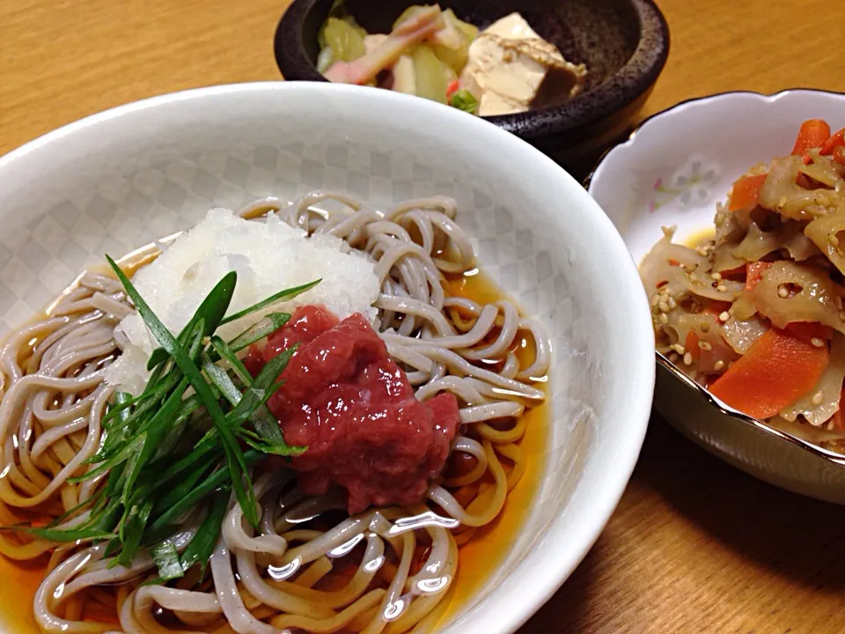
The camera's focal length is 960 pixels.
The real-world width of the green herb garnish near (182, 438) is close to 1.8 inches.
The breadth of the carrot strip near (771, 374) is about 0.7 inches.
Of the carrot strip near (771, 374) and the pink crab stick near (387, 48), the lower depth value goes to the carrot strip.
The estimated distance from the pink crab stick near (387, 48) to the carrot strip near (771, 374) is 6.9 inches.
